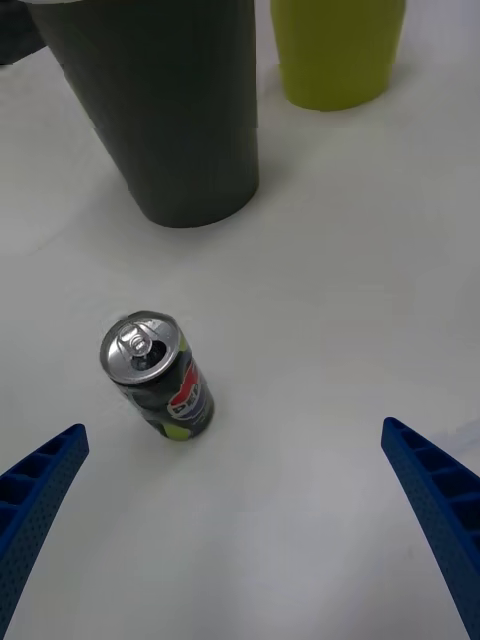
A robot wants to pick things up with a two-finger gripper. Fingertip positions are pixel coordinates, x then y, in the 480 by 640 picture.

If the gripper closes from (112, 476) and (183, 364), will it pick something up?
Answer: No

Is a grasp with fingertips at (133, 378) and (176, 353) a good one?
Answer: No

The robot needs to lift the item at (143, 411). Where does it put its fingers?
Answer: [[107, 400], [201, 336]]

